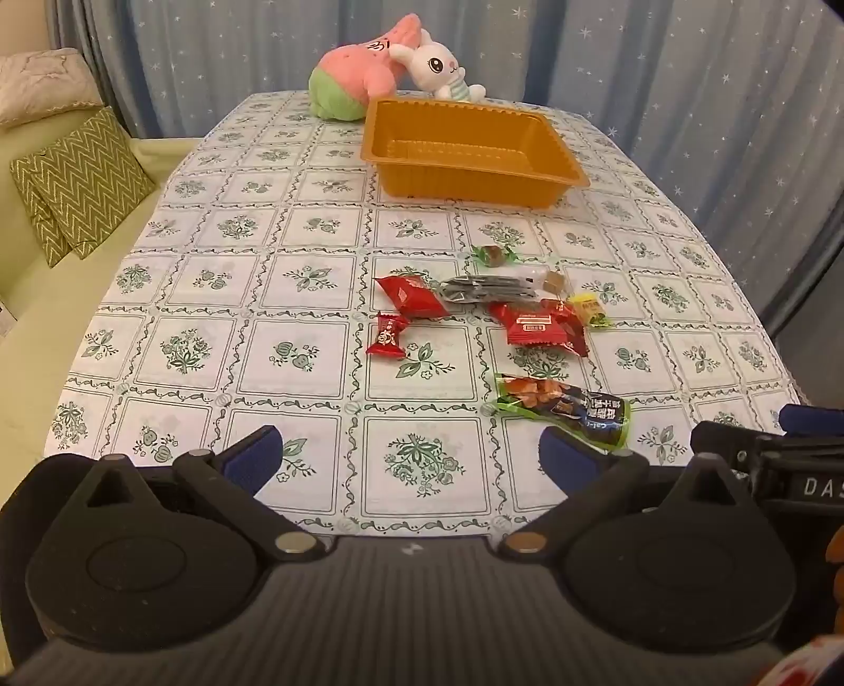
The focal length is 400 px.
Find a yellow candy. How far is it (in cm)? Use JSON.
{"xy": [591, 309], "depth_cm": 35.4}
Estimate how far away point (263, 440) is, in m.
0.126
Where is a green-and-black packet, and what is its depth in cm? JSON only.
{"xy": [565, 407], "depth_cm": 27.3}
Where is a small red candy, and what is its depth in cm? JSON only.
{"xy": [388, 338], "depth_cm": 30.7}
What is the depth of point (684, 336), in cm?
35.6
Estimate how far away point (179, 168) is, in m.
0.494
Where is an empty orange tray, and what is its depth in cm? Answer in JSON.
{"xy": [554, 164], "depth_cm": 48.3}
